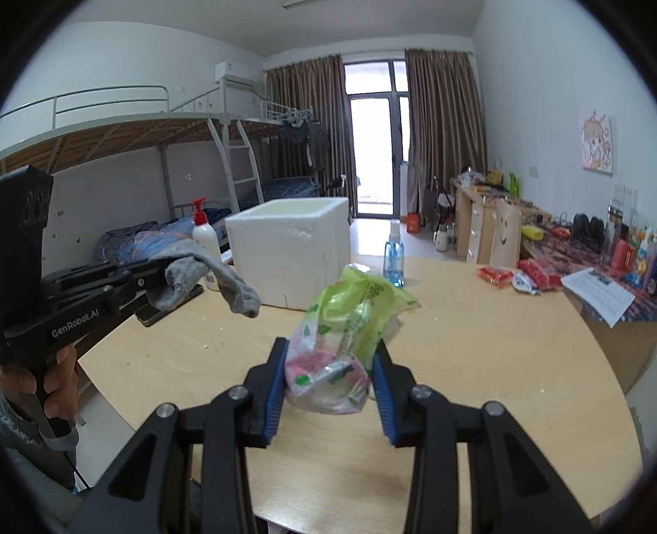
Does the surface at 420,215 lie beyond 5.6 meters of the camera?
no
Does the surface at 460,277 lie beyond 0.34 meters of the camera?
yes
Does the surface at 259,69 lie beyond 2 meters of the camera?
yes
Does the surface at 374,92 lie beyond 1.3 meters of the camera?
yes
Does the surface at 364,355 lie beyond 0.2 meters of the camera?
no
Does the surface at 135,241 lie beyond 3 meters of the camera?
no
